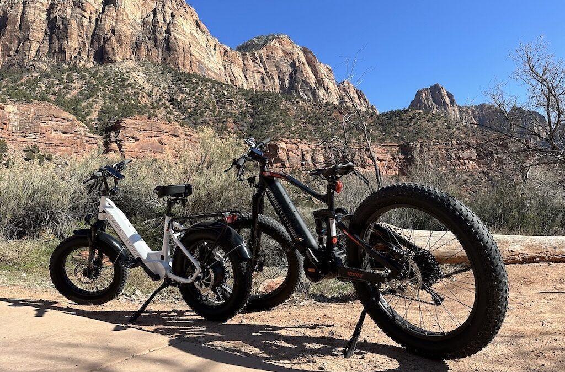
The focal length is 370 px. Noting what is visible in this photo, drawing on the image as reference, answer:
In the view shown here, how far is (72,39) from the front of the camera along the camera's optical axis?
64438 millimetres

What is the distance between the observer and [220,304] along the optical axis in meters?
3.16

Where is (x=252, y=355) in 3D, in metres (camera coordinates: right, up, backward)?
(-0.19, -1.08, -2.32)

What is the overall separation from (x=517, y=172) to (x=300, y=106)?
40277mm

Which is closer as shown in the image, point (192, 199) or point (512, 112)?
point (192, 199)

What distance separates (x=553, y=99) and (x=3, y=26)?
281ft

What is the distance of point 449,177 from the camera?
16.0 m

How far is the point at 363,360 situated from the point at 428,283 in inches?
25.8

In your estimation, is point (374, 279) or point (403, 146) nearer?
point (374, 279)

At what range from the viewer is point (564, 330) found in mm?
2744

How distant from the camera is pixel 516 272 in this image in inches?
188

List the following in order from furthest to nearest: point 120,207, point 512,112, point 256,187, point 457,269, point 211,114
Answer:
point 211,114 → point 512,112 → point 120,207 → point 457,269 → point 256,187

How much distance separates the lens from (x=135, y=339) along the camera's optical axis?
227 centimetres

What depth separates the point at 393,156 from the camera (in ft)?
141

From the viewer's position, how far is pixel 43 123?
29.5 metres

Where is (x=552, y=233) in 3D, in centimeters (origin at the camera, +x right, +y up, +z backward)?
(608, -108, -826)

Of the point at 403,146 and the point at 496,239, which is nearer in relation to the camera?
the point at 496,239

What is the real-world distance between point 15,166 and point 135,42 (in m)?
66.9

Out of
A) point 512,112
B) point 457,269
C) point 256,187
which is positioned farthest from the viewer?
point 512,112

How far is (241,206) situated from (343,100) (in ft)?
27.0

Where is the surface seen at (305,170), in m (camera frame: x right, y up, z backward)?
(2.13, 1.40, -33.19)

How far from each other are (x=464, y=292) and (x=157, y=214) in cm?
581

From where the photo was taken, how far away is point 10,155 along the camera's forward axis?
920 inches
